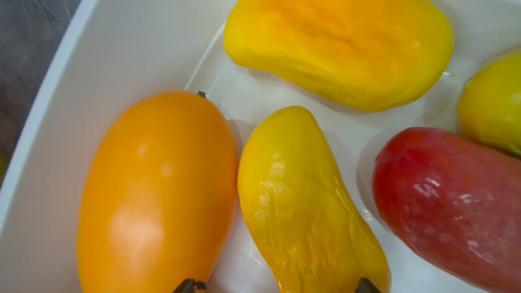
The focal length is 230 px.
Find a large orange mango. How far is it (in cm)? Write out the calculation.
Pixel: (154, 209)
Opposite edges: (80, 204), (225, 240)
Size in the image = √((225 - 80)² + (240 - 204)²) = 149 px
Physical size ≈ 7.8 cm
Depth = focal length · physical size / size in the image = 230 · 7.8 / 149 = 12.0 cm
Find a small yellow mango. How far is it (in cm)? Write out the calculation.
Pixel: (309, 230)
Opposite edges: (263, 258), (358, 212)
Size in the image = √((358 - 263)² + (258 - 212)²) = 106 px
Physical size ≈ 5.0 cm
Depth = focal length · physical size / size in the image = 230 · 5.0 / 106 = 10.8 cm
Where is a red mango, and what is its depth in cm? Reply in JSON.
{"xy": [484, 227], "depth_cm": 9.3}
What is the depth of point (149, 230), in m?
0.111
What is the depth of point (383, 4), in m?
0.108
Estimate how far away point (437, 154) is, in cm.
10.3
